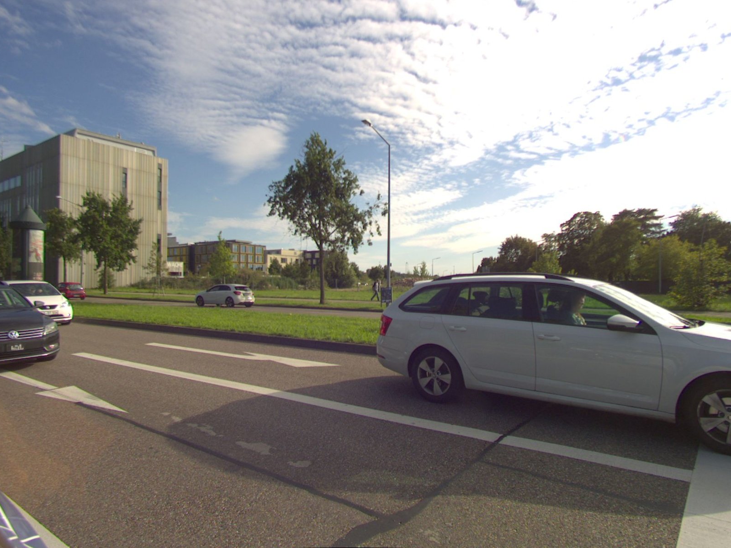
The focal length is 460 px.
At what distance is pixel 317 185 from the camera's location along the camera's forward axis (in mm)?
27549

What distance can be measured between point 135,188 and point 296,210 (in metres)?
61.1

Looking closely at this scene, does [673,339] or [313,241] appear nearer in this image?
[673,339]

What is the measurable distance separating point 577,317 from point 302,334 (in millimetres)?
6640

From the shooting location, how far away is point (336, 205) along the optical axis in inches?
1083

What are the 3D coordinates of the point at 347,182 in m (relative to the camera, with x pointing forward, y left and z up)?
(28.92, 1.14, 5.63)

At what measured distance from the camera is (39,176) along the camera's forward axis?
73.8 m

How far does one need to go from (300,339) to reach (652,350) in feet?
22.5

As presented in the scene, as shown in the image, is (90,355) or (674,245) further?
(674,245)

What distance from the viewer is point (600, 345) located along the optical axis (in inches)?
167

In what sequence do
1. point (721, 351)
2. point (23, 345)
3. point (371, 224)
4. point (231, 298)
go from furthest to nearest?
point (371, 224)
point (231, 298)
point (23, 345)
point (721, 351)

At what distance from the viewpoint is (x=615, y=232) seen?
77.0 metres

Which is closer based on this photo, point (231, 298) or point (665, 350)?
point (665, 350)

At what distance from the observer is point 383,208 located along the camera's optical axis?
95.3 ft

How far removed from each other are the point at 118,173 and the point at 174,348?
257 ft

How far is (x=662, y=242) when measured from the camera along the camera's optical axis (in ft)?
232

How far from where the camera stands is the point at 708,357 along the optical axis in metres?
3.80

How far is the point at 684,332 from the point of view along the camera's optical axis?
4.14 metres

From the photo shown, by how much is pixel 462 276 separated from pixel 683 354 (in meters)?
2.24

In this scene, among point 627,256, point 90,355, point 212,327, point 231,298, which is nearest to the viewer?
point 90,355

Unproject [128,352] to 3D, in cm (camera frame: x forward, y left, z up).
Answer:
(932, 492, -159)

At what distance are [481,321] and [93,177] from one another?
83.6 meters

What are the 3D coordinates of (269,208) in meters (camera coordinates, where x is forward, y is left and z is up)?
(30.84, 6.56, 4.37)
